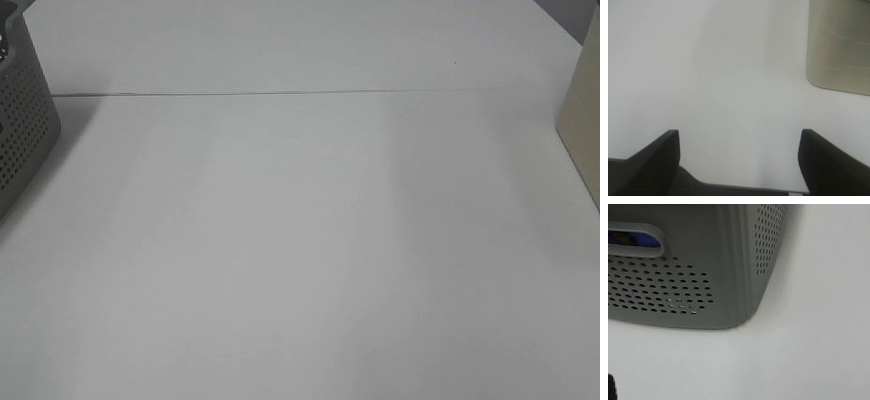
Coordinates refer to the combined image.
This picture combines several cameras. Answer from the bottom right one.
more distant: the grey perforated basket located at <724, 242> or pixel <817, 221>	pixel <817, 221>
estimated depth of pixel <844, 270>	47 cm
estimated 3D distance, the grey perforated basket located at <724, 242> to pixel <826, 366>	17 cm
camera range gap pixel <847, 233> over pixel <750, 315>	8 cm
depth at pixel <826, 366>	40 cm
pixel <863, 306> camera distance	44 cm
